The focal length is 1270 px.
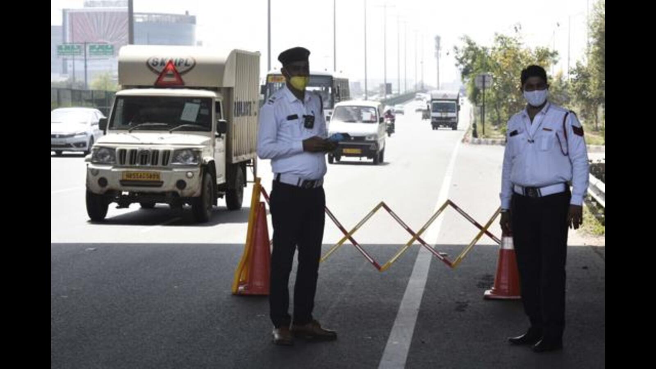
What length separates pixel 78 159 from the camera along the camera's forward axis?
130 ft

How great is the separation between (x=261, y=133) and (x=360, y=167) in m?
27.7

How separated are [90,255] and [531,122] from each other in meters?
7.16

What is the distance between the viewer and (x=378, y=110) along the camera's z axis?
40.2 metres

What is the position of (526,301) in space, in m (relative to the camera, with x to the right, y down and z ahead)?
(1.42, 0.84, 9.06)

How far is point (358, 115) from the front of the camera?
40.0m

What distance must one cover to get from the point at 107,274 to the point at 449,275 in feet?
11.4

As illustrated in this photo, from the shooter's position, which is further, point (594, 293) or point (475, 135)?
point (475, 135)

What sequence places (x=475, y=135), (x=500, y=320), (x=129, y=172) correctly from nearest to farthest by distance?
(x=500, y=320), (x=129, y=172), (x=475, y=135)

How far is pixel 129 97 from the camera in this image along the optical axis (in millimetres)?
19688

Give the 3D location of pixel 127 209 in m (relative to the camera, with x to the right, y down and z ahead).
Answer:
(-3.39, 0.43, 21.47)

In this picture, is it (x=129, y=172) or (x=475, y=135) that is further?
(x=475, y=135)

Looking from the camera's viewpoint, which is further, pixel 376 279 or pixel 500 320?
pixel 376 279

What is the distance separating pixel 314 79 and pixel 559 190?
4161 centimetres

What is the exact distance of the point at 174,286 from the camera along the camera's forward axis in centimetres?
1198

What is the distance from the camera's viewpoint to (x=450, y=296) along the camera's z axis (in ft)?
37.4

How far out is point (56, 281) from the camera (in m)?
12.3

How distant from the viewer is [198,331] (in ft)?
31.1

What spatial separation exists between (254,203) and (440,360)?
10.3 feet

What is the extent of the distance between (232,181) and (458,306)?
10.7 meters

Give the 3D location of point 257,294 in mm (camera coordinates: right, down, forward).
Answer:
(-631, 986, 11320)

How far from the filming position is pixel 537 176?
8766mm

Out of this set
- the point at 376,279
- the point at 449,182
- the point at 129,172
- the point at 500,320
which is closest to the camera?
the point at 500,320
